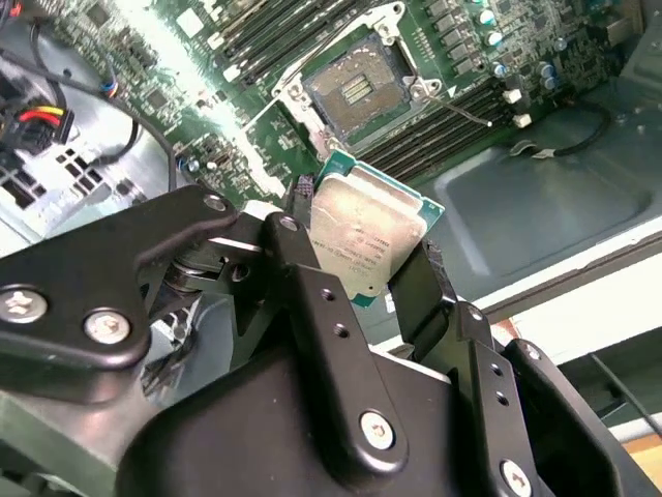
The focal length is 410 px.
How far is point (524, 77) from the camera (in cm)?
28.2
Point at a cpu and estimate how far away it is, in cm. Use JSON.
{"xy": [367, 233], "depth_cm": 14.8}
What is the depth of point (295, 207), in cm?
13.2
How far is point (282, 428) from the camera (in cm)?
6.4
